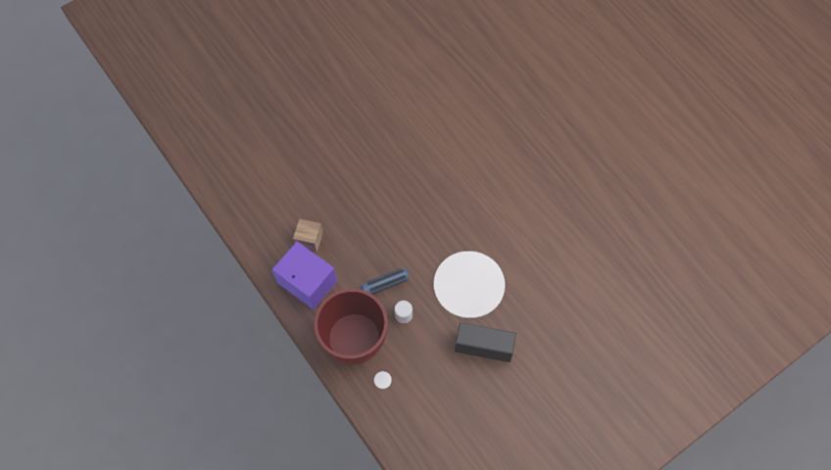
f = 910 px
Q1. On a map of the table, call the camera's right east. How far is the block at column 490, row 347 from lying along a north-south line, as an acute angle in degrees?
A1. 78

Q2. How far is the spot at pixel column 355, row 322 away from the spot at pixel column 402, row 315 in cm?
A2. 6.3

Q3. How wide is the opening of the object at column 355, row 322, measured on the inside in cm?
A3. 8.1

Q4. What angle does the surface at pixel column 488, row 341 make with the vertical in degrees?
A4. 90

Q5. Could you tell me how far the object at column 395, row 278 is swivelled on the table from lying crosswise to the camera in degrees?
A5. 23

